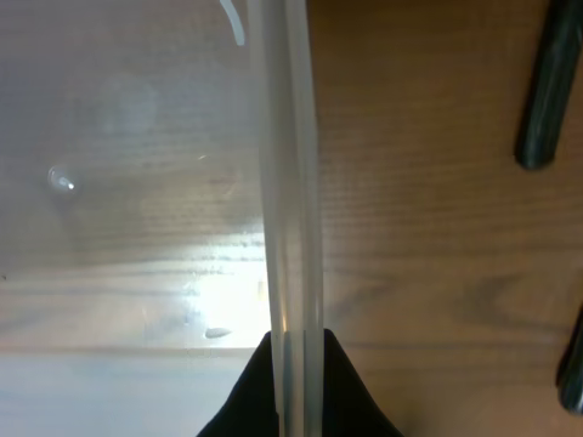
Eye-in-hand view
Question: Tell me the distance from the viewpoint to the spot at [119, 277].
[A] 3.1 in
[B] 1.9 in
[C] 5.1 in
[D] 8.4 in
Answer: [D]

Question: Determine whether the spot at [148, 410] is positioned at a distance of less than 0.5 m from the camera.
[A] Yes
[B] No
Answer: [A]

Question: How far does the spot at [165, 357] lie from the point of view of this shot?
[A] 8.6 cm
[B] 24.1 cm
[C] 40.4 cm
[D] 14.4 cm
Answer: [B]

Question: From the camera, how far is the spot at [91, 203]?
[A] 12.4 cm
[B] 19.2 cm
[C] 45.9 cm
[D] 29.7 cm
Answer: [B]

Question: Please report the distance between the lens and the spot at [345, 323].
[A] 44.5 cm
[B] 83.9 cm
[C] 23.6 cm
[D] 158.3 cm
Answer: [C]

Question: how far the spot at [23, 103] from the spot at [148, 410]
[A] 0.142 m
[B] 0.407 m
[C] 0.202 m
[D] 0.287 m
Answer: [C]

